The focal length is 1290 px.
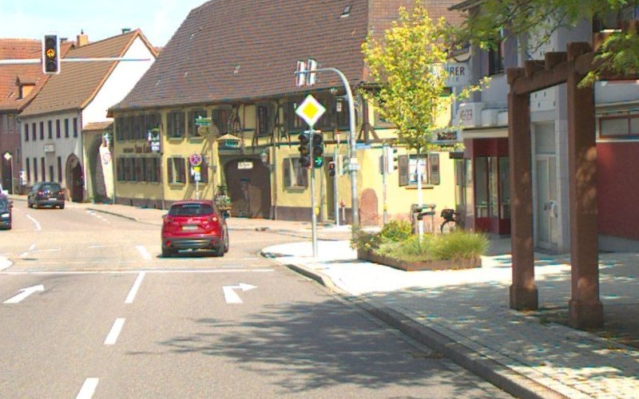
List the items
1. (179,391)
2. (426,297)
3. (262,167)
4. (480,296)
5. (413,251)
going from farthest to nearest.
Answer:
(262,167), (413,251), (426,297), (480,296), (179,391)

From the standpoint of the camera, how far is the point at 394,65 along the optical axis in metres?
28.2

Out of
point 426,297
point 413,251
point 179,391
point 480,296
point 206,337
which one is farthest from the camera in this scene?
point 413,251

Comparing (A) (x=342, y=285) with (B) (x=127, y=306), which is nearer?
(B) (x=127, y=306)

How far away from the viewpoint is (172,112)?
75.7m

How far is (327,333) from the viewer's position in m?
15.5

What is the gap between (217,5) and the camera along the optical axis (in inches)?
3024

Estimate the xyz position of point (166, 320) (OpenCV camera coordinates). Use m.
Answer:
(-2.05, 1.54, 17.21)

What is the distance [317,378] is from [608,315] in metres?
4.98

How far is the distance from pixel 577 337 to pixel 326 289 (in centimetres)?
1044

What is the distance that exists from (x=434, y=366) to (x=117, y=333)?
14.7 feet

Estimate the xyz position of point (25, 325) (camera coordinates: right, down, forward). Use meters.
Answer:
(-3.81, 1.55, 16.62)

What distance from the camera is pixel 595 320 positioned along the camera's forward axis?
46.1 feet

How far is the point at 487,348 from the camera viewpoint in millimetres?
12780

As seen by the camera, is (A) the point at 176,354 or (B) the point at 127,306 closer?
(A) the point at 176,354

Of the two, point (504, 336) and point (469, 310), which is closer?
point (504, 336)

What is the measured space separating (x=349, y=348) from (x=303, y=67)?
41596 millimetres

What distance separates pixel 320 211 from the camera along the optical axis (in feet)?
209

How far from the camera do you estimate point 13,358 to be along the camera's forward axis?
12.8 m

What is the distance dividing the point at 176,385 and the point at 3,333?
5286mm

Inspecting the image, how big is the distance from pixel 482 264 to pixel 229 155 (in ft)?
150

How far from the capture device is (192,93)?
73176mm

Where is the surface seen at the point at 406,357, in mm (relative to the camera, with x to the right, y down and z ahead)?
(880, 1538, 13193)
